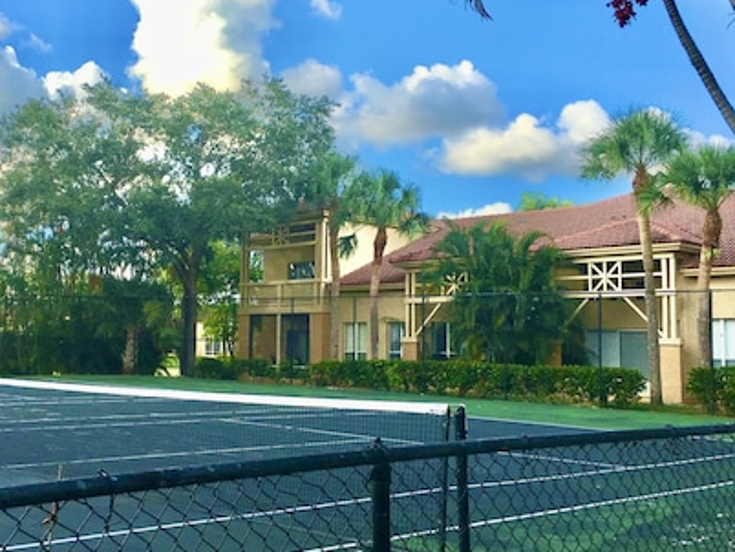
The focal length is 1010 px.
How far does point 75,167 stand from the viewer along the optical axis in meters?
39.2

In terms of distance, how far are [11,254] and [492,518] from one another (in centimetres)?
3436

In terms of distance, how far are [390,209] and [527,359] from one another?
958 cm

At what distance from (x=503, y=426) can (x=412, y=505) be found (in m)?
10.7

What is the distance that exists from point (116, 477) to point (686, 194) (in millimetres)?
26110

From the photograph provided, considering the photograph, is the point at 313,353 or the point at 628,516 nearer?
the point at 628,516

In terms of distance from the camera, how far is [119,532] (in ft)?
25.9

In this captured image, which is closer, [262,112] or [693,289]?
[693,289]

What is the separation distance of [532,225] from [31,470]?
30203 mm

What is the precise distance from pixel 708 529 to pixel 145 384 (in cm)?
2820

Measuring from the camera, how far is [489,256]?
106ft

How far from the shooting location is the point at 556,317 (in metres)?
30.8

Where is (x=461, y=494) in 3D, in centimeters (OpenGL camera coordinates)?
(63, -147, -691)

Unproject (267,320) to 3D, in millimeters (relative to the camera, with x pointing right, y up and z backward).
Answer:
(-4407, -1979, -44405)

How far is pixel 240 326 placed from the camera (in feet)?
146

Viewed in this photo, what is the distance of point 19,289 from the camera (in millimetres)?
38919

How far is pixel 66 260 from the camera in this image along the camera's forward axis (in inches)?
1580

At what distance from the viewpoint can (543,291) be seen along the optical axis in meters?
31.5

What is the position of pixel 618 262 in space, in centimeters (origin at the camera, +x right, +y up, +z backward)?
(768, 43, -3153)

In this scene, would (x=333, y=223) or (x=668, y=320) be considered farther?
(x=333, y=223)

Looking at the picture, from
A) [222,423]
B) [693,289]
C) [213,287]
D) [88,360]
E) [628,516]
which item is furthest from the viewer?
[213,287]

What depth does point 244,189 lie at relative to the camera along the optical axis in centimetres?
4091

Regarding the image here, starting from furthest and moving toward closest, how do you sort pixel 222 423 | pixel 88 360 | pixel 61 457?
pixel 88 360, pixel 222 423, pixel 61 457
